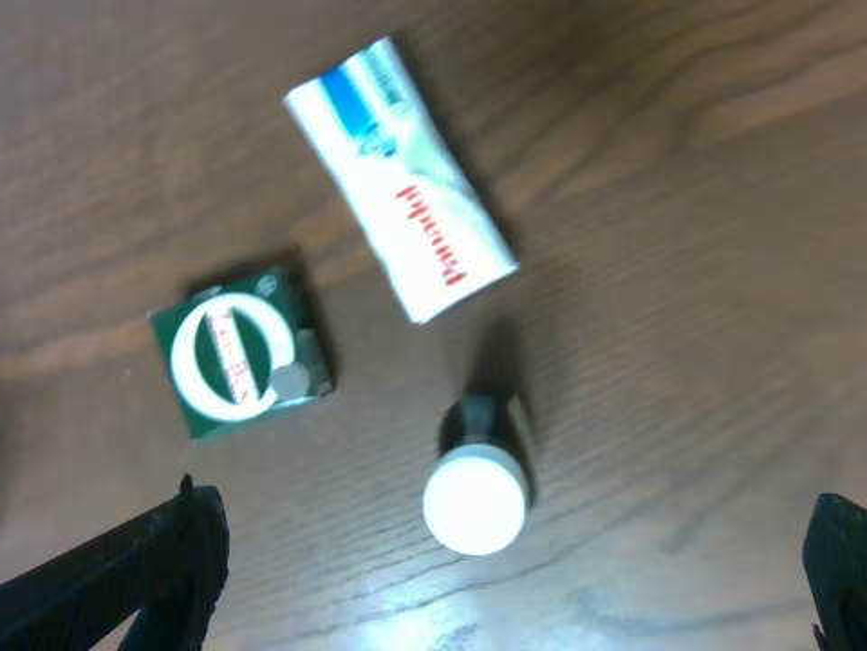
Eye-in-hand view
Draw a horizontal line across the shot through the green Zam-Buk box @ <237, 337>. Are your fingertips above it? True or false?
False.
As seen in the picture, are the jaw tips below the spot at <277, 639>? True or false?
False.
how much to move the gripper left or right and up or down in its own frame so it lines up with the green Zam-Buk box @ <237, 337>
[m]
0.125 to the left; 0.043 down
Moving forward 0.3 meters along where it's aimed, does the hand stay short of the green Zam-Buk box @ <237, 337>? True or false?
False.
